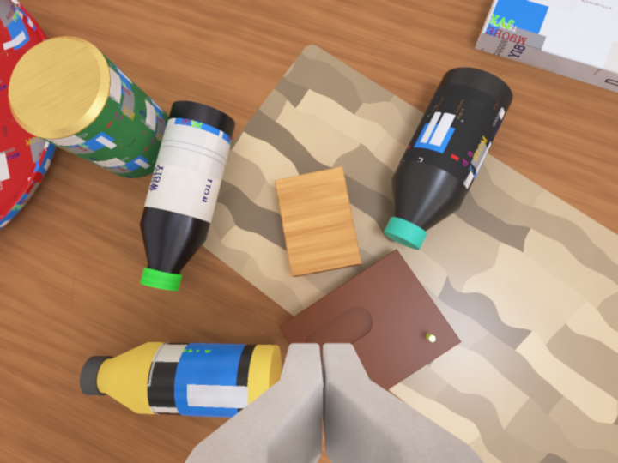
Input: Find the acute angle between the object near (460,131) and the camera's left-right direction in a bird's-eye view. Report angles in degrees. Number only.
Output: 63
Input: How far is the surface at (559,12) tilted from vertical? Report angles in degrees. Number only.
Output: 90
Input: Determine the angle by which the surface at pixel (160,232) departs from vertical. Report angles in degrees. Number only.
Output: 65
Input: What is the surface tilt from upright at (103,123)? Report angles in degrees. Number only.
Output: 0
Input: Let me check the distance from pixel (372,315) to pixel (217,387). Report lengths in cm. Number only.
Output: 13
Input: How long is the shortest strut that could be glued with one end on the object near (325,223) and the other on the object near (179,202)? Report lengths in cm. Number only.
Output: 4
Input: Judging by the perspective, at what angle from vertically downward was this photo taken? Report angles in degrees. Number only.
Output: 10
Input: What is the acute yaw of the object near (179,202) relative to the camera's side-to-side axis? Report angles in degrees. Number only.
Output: 77
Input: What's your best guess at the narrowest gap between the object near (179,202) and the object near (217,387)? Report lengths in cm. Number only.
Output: 4
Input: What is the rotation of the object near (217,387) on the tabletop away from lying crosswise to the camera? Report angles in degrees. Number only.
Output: 0
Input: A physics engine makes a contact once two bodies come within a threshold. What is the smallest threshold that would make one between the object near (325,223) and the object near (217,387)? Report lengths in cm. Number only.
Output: 5
